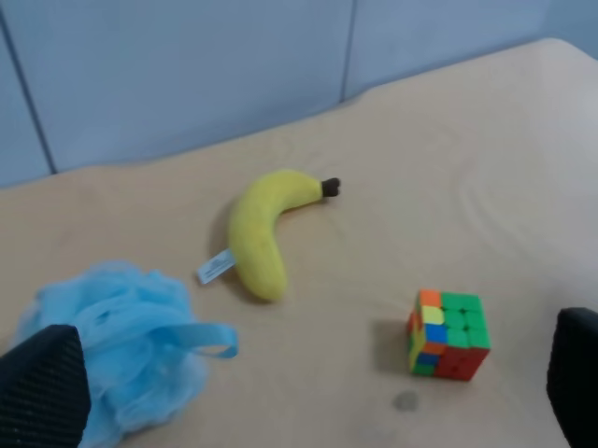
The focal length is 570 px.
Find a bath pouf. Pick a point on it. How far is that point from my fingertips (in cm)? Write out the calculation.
Where the fingertips would meet: pixel (319, 357), depth ~ 12.0 cm
Bath pouf: pixel (122, 351), depth ~ 40.4 cm
Forward = object depth - fingertip depth = 40.4 - 12.0 = 28.4 cm
Right of the fingertips ~ -13.0 cm
Down from the fingertips ~ 6.1 cm
Total distance = sqrt(forward**2 + right**2 + down**2) = sqrt(28.4**2 + (-13.0)**2 + 6.1**2) = 31.8 cm
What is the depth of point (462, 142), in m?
0.750
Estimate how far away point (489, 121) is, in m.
0.786
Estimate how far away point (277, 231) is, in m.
0.615
